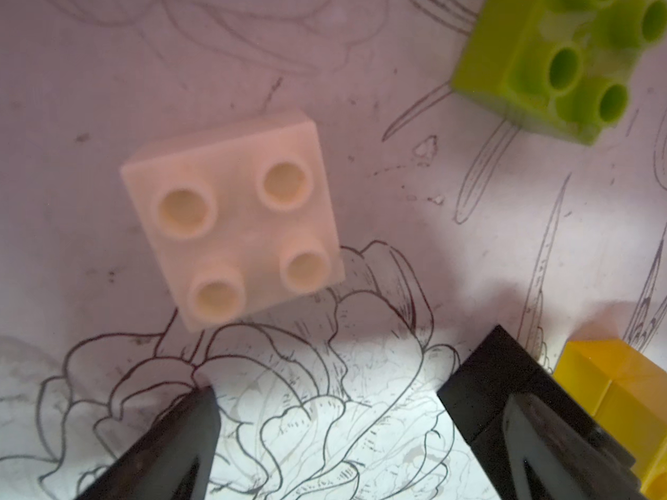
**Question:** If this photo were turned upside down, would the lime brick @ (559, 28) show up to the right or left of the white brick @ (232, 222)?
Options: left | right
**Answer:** left

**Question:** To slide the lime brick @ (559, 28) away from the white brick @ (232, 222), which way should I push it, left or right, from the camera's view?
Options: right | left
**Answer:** right

